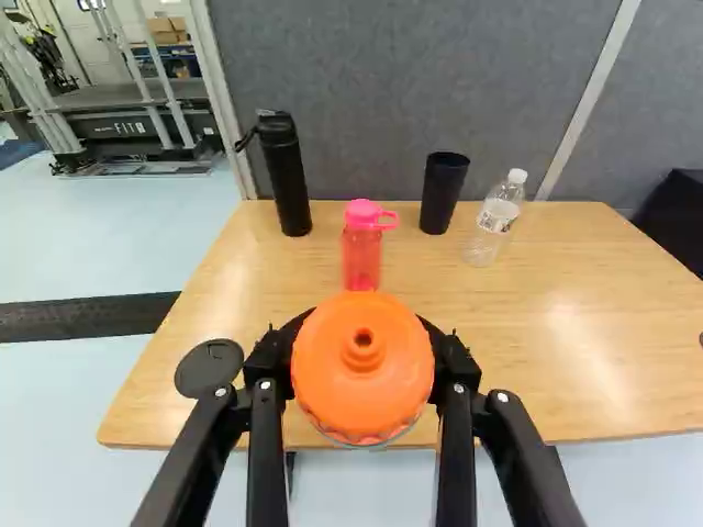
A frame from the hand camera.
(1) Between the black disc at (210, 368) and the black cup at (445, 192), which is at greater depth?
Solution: the black cup
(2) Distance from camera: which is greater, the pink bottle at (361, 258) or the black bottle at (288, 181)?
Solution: the black bottle
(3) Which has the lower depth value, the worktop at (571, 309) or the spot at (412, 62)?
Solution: the worktop at (571, 309)
